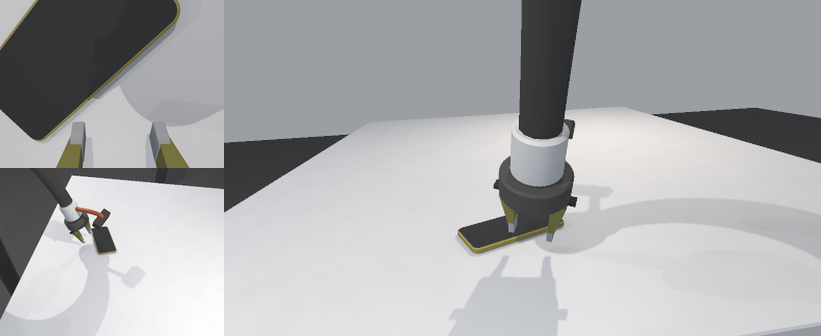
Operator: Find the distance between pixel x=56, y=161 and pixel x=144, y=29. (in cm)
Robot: around 13.4 cm
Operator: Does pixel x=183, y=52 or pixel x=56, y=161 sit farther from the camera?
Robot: pixel x=56, y=161
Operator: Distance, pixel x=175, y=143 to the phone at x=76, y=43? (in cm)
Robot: around 10.6 cm
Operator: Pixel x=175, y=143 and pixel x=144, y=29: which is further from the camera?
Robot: pixel x=175, y=143
